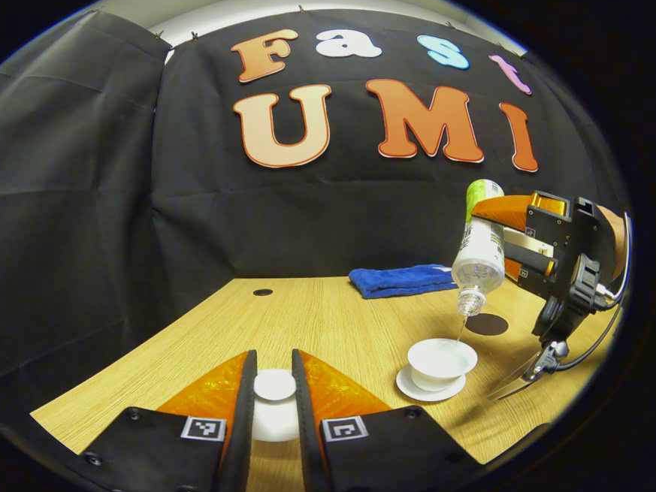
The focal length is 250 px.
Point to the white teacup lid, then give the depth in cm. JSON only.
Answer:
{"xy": [274, 418], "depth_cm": 7.9}

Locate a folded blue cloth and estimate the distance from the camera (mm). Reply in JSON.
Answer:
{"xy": [402, 280], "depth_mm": 626}

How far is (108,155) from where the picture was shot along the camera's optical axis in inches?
14.99

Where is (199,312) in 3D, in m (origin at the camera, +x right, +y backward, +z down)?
(-0.287, -0.471, 0.176)

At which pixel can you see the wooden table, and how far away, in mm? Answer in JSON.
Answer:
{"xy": [331, 316], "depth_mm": 498}

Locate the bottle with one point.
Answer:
(479,256)

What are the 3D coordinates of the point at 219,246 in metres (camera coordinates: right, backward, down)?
(-0.351, -0.720, -0.001)

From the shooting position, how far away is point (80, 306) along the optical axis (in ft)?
0.95

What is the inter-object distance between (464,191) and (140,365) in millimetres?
929

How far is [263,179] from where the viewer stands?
0.70 meters

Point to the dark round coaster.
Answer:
[486, 324]

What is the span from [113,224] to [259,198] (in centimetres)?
44.0

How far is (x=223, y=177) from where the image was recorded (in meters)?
0.68

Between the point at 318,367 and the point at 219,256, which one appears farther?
the point at 219,256

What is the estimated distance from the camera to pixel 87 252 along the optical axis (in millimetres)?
326

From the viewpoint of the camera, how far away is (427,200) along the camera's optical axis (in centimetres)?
69.4

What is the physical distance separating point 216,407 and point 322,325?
0.40 m

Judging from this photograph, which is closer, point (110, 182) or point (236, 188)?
point (110, 182)

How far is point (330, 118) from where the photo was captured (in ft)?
2.12

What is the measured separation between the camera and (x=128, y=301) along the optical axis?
0.44m

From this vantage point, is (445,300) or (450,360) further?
(445,300)

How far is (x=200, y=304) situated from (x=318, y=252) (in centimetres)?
39.8
